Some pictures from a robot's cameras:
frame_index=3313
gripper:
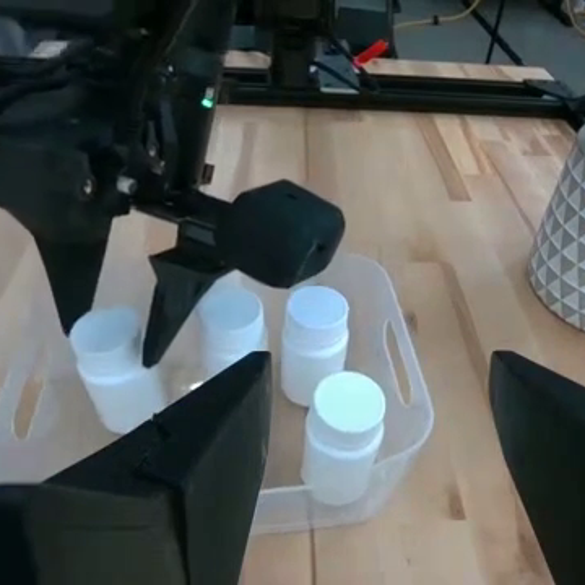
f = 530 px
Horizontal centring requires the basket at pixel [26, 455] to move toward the right.
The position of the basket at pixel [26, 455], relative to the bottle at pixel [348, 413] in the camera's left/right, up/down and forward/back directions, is 7.2 inches left, 1.4 inches down and 1.9 inches forward.
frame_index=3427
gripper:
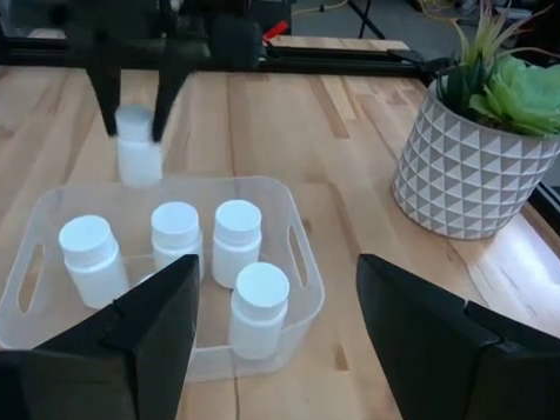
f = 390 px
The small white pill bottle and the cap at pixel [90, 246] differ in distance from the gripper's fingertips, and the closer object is the small white pill bottle.
